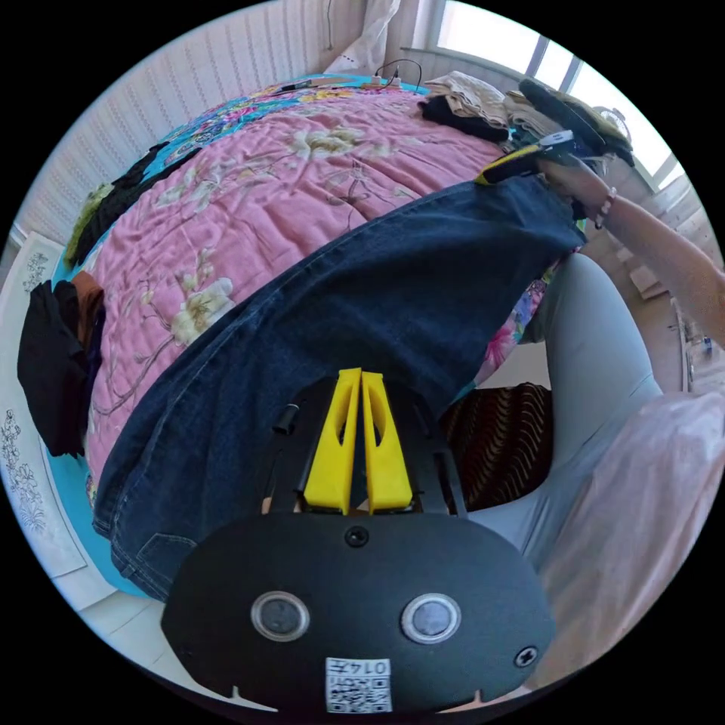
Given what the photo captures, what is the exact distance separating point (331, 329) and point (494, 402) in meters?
0.41

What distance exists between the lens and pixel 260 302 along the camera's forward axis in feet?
0.76

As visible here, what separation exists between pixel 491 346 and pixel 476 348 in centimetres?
11.0

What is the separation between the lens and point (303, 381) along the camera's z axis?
0.22 meters

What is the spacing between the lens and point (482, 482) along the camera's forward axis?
1.251 ft

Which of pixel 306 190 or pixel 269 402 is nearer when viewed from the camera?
pixel 269 402

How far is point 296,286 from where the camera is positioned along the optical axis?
0.24 metres

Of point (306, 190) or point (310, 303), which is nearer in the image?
point (310, 303)

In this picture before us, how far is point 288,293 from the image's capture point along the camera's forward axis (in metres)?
0.24

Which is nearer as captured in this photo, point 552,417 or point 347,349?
point 347,349

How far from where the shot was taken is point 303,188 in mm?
305

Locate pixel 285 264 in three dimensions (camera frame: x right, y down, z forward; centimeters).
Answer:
(-11.1, -14.7, 26.3)

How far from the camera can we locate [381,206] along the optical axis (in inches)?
11.57

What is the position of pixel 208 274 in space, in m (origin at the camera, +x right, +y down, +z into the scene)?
(-0.240, -0.147, 0.253)

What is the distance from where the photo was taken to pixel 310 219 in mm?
282

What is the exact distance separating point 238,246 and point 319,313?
0.20 meters

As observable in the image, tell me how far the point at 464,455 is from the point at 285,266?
55.3 cm

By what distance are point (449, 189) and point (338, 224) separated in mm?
226

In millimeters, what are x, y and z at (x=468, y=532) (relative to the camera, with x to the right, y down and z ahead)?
(29, 46, 46)

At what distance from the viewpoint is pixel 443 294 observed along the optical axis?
0.824 ft

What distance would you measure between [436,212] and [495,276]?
0.453ft
